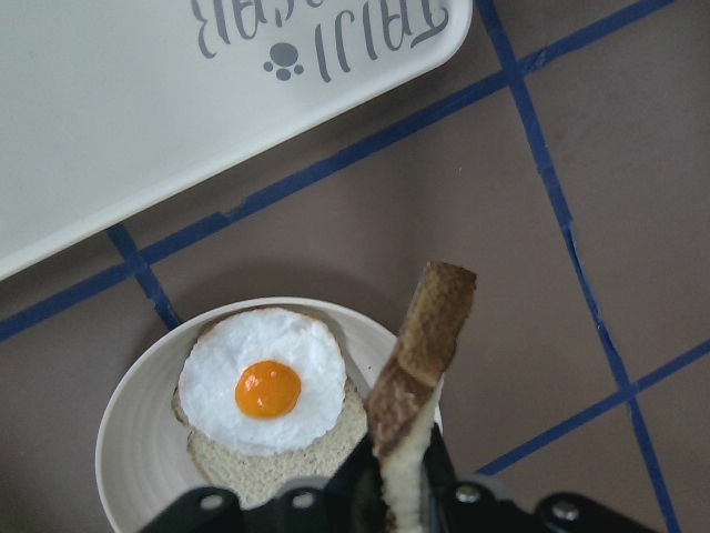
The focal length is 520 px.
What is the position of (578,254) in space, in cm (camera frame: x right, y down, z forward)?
(14.5, -0.8, 33.7)

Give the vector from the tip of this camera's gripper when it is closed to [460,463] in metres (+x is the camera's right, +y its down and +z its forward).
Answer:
(0.059, 0.077, 0.194)

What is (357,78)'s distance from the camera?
0.286 metres

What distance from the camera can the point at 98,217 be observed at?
0.273 meters

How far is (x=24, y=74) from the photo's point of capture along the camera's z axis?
0.842 feet

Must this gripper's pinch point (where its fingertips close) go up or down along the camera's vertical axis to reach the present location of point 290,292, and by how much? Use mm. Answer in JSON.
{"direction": "up", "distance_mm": 42}

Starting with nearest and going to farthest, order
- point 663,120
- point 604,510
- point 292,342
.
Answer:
point 604,510
point 292,342
point 663,120

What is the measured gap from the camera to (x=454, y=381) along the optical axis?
34.0 cm

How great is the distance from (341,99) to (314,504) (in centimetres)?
22.8

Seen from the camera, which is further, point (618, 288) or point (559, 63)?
point (618, 288)

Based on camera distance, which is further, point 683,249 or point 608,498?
point 608,498

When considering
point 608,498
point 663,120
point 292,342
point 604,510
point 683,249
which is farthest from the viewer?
point 608,498

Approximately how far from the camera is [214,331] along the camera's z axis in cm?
27.9

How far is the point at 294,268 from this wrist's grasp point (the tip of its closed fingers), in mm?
162

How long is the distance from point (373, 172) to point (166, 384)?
6.76 inches

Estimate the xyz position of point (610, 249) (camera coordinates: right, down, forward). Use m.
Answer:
(0.168, -0.011, 0.342)

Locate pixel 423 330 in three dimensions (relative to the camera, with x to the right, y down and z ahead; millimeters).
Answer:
(18, 17, 137)

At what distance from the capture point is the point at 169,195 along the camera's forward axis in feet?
0.901

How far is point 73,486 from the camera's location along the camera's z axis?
1.006ft

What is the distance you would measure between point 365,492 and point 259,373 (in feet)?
0.551

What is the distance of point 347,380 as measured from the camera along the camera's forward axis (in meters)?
0.308

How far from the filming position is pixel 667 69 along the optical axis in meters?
0.323

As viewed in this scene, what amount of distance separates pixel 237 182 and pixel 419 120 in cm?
11.1

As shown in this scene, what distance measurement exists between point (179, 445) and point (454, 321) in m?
0.235

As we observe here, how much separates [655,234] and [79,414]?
0.380m

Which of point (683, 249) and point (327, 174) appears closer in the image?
point (327, 174)

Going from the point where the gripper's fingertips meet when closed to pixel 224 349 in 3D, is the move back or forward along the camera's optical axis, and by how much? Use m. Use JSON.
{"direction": "forward", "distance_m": 0.120}
